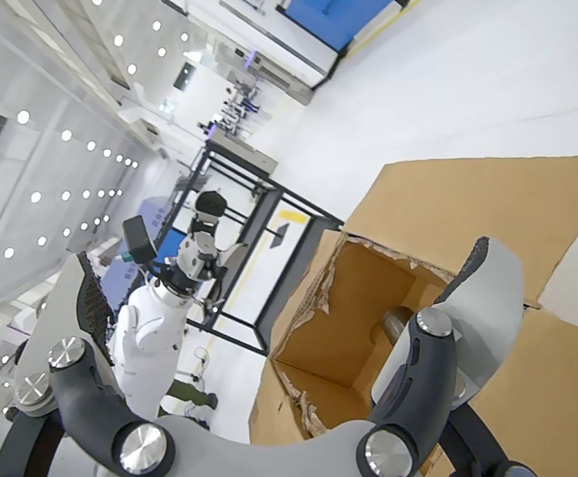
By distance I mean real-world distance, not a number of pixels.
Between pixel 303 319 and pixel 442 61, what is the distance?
7.433ft

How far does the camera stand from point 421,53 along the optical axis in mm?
2430

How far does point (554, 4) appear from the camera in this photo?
1399mm

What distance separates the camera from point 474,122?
1603 mm

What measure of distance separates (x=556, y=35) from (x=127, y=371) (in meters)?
1.947

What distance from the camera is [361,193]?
2308 mm

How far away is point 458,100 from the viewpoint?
178.9 cm

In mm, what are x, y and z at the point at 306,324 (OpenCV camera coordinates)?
(21, 135, 525)

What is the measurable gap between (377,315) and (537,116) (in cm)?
127.1

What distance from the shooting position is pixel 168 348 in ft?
1.850

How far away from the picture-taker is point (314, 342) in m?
0.534

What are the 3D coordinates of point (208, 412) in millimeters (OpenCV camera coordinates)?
(-707, 1495, 2855)

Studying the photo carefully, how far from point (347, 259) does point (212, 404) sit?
2.777m

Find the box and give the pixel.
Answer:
(545,396)

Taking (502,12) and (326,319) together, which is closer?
(326,319)

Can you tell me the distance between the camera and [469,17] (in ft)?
6.661
